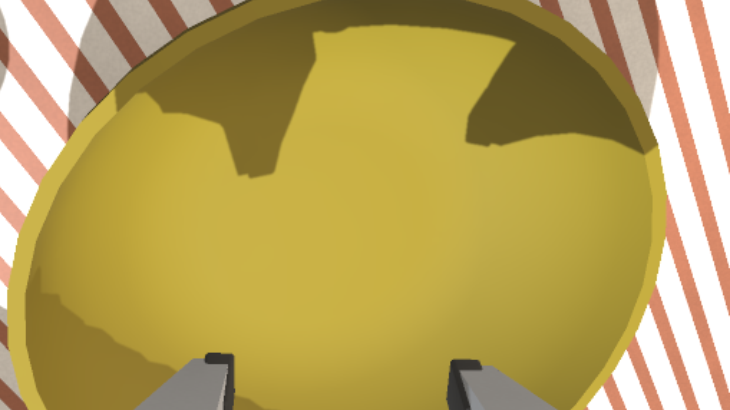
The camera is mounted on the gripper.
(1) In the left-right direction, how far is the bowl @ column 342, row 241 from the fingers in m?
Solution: 0.002 right
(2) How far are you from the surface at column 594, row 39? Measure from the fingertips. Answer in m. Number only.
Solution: 0.095
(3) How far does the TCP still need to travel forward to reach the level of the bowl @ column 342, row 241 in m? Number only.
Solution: 0.046
